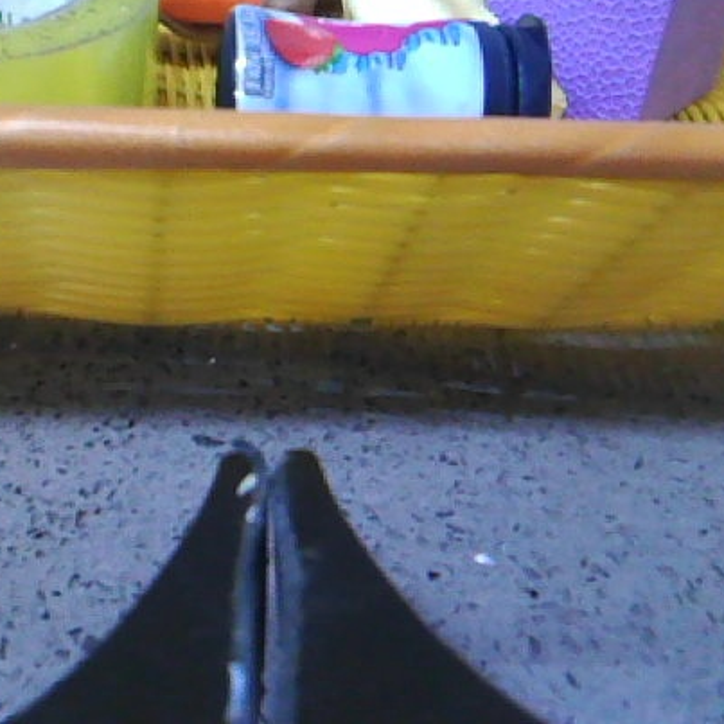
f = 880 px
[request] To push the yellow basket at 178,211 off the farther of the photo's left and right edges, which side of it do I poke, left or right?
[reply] left
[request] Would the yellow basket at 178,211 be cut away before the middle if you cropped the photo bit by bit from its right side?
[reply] no
